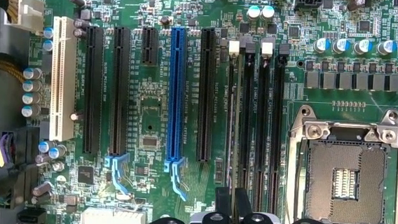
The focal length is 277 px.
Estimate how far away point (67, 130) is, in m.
0.19
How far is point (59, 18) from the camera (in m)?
0.19
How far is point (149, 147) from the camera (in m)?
0.20
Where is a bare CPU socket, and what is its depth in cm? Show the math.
Pixel: (349, 174)
Edge pixels: (307, 182), (383, 187)
Apparent size = √((383 − 307)² + (187 − 182)²) = 76 px
Actual size ≈ 5.0 cm
Depth = focal length × actual size ÷ apparent size = 277 × 5.0 ÷ 76 = 18.2 cm
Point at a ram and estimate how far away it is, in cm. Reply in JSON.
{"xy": [230, 132], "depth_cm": 19.1}
